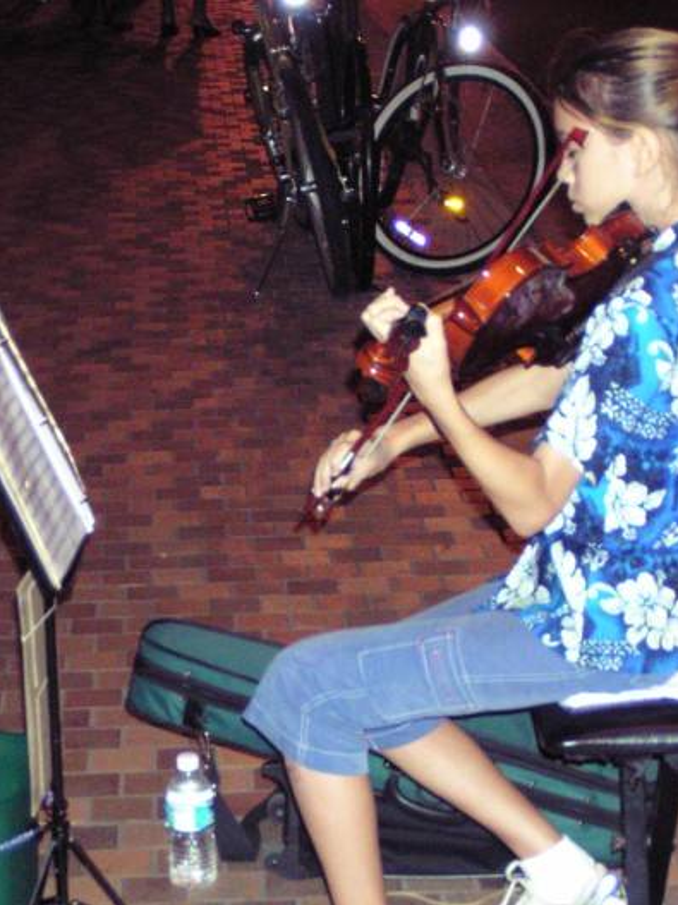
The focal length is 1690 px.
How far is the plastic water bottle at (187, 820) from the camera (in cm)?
365.6
